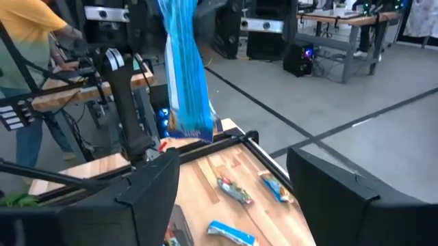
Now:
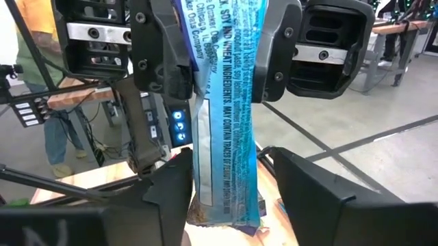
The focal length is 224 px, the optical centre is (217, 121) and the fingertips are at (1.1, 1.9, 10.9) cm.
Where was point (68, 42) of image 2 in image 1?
[85, 22]
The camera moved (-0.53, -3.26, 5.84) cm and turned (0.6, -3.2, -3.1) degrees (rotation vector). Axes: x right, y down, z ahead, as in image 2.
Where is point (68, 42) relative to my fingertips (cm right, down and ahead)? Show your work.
Same point in image 1: (85, 22)
Lens distortion: small
With the camera's turn undone = (85, 22) rotated by (-0.6, 3.2, 3.1) degrees = (107, 21)
Parallax in x = 107 - 68 = 39 px
Pixels from centre = 107 - 217 = -110 px
Depth = (focal length * move right - pixels from centre * move ahead) / parallax = (224 * (-0.53) - (-110) * 5.84) / 39 = (-118.72 - (-642.4)) / 39 = 523.68 / 39 = 13.4 cm
Right of the camera ≈ -9.1 cm
Down from the camera ≈ -4.8 cm
From the fingertips = (right, down, depth) - fingertips = (-9.1, -4.8, 13.4) - (1.1, 1.9, 10.9) = (-10.2, -6.7, 2.5) cm
Is that point where the fingertips would close? no
